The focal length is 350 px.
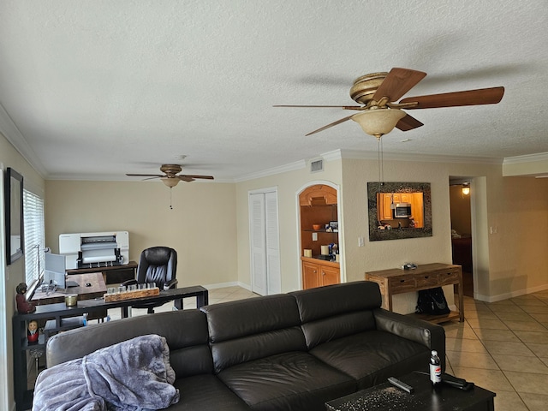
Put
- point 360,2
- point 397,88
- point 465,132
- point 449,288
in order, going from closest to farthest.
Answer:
1. point 360,2
2. point 397,88
3. point 465,132
4. point 449,288

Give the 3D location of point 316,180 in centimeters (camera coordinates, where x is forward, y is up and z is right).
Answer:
(516, 37, 62)

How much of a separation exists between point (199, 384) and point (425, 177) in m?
4.33

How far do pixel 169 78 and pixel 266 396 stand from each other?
198cm

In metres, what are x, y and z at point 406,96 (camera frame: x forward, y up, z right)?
(2.47, 0.76, 0.92)

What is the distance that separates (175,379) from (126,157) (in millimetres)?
3154

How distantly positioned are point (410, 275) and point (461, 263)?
4.10 meters

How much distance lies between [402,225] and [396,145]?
4.23 ft

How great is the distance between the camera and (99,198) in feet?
21.5

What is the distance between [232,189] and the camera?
25.7 ft

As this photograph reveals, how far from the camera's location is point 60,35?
59.9 inches

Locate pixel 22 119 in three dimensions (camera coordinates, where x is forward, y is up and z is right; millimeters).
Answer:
(2738, 665, -1942)

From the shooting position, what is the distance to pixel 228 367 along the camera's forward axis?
2.59 meters

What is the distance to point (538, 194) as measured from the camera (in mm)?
6352

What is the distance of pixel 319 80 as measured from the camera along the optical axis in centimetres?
212

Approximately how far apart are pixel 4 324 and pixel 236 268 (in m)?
5.37

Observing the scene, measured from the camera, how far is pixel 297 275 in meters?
5.70

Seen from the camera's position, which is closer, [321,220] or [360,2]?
[360,2]

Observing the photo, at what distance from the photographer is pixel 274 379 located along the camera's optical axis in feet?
7.75

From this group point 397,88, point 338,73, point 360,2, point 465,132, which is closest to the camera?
point 360,2

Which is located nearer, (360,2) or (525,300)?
(360,2)

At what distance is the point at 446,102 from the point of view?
6.13ft

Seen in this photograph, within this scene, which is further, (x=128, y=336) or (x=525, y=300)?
(x=525, y=300)
